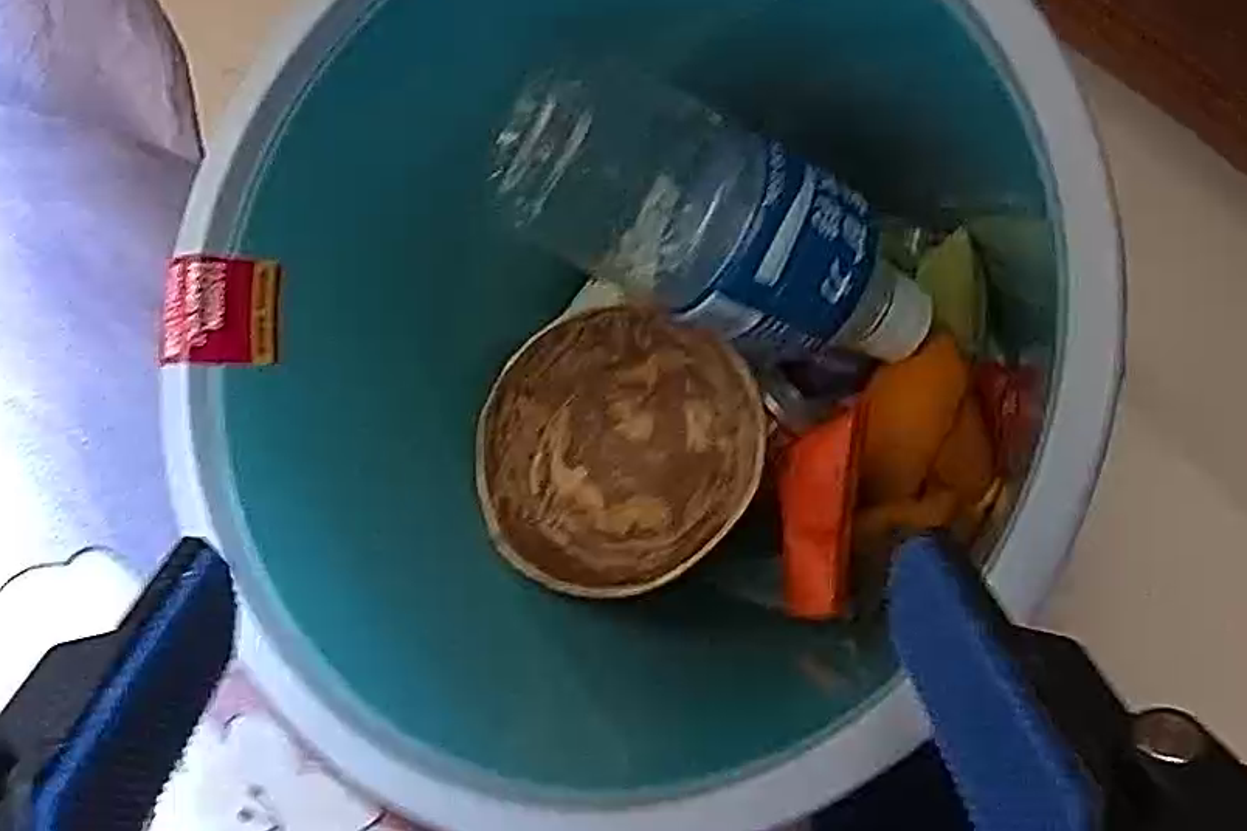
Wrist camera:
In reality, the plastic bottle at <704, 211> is 6.0 cm wide.
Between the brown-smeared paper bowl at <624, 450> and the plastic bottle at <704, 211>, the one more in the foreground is the plastic bottle.
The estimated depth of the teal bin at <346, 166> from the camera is 28.3 cm.
